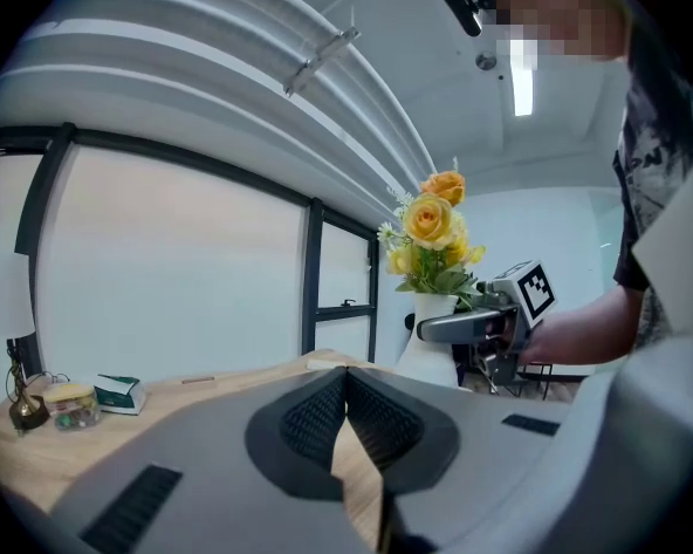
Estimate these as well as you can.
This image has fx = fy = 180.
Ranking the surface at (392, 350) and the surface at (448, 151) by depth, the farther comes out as the surface at (448, 151).
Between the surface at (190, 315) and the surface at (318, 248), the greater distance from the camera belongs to the surface at (318, 248).
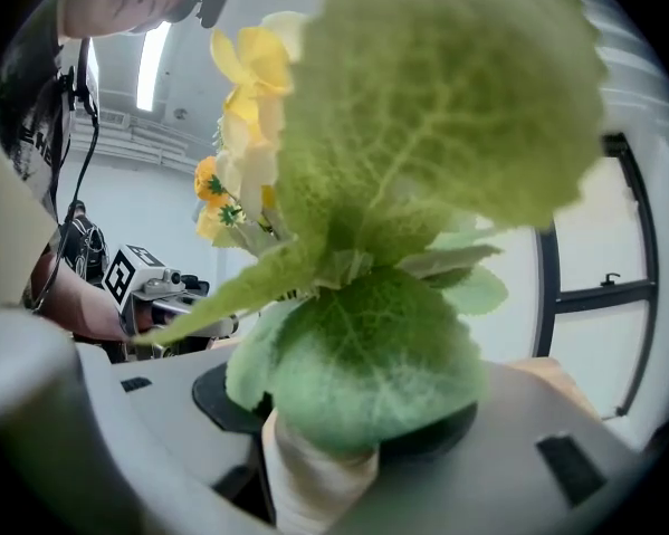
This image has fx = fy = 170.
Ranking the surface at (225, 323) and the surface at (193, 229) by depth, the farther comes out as the surface at (193, 229).
